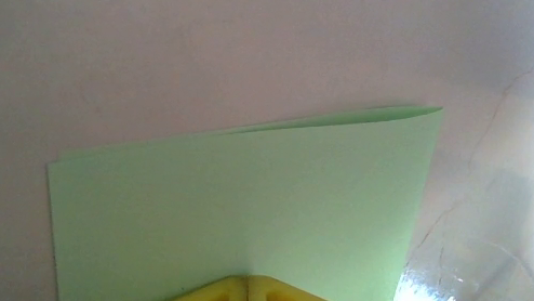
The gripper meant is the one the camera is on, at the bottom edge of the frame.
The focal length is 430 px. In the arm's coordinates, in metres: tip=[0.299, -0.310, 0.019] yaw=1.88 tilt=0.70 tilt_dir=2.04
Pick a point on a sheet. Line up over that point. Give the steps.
Sheet: pixel (240, 190)
Where the gripper would land: (244, 296)
Gap right in the picture ≈ -0.002 m
Gap up in the picture ≈ 0.028 m
Picture right, in the arm's axes = (cos(yaw), sin(yaw)) = (cos(1.88), sin(1.88)) = (-0.304, 0.953)
Picture up, in the arm's axes = (-sin(yaw), cos(yaw)) = (-0.953, -0.304)
Move = gap right × picture right + gap up × picture up = -0.002 × (-0.304, 0.953) + 0.028 × (-0.953, -0.304) = (-0.026, -0.010) m
Target = tip + move = (0.299, -0.310) + (-0.026, -0.010) = (0.273, -0.320) m
Distance to move = √((-0.026)² + (-0.010)²) = 0.028 m
Lined up before moving (within 0.02 m)? 0.028 ≥ 0.02, so no
